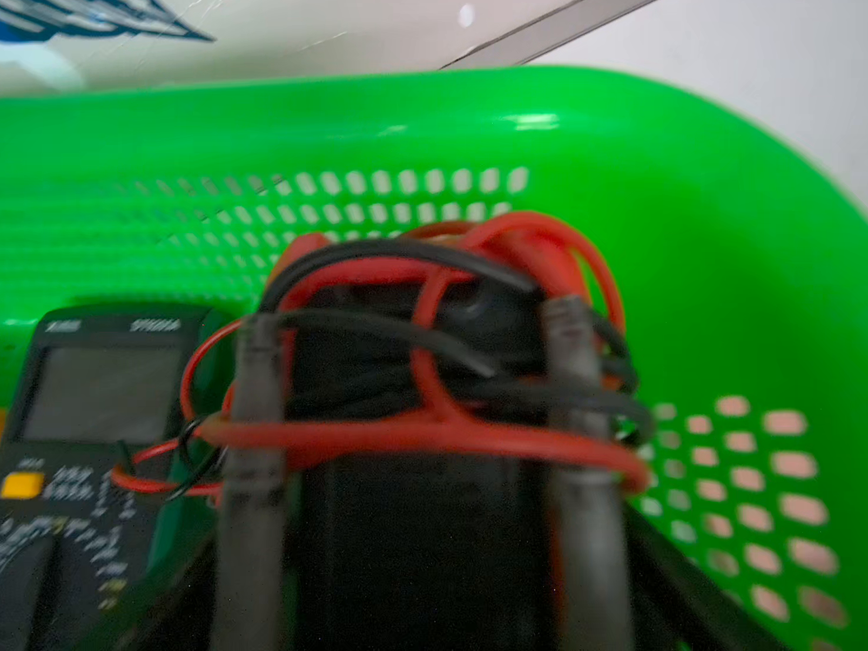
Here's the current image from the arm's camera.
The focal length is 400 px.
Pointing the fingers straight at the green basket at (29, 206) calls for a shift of 0.126 meters to the left and 0.055 meters up.
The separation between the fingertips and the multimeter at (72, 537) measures 0.133 meters.
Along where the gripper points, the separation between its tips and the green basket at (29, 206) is 0.061 meters.
